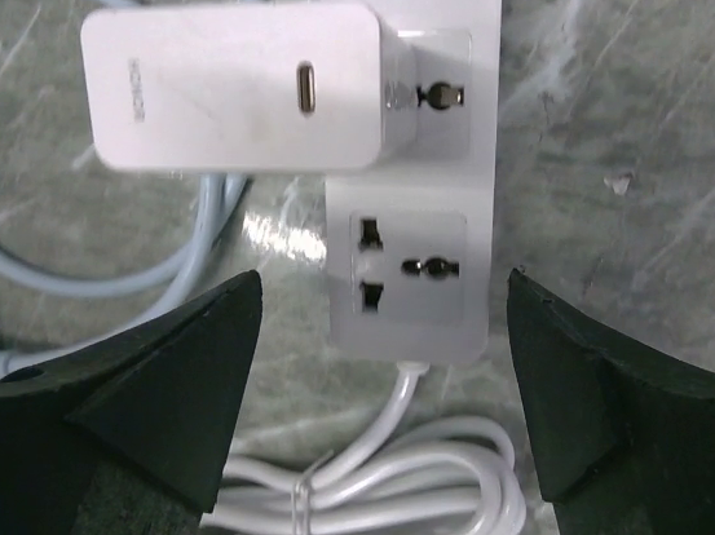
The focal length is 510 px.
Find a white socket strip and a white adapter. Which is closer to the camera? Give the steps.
White socket strip: pixel (419, 209), depth ≈ 14.5 cm
White adapter: pixel (287, 87), depth ≈ 8.6 cm
Depths: 8.6 < 14.5
Answer: white adapter
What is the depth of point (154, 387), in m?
0.088
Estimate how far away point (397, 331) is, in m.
0.155
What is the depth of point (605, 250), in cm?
17.1
